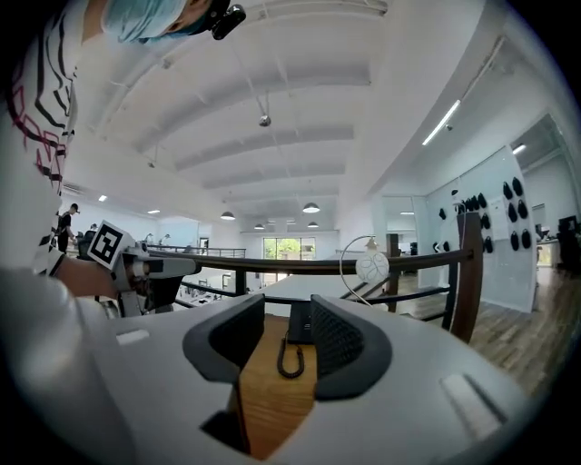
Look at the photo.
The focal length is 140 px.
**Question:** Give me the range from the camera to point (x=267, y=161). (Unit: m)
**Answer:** Its depth is about 4.14 m.

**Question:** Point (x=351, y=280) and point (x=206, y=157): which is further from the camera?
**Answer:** Point (x=206, y=157) is more distant.

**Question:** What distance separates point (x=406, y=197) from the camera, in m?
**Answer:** Point (x=406, y=197) sits about 3.07 m away.

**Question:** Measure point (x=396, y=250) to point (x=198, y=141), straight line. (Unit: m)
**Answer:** That's roughly 5.21 m.

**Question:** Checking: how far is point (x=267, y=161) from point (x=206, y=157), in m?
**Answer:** My estimate is 1.98 m.

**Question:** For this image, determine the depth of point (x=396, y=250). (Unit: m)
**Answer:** It's roughly 1.84 m from the lens.

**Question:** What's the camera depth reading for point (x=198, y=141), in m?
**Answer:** Maybe 3.05 m.

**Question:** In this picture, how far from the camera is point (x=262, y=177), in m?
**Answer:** 4.94 m, roughly.

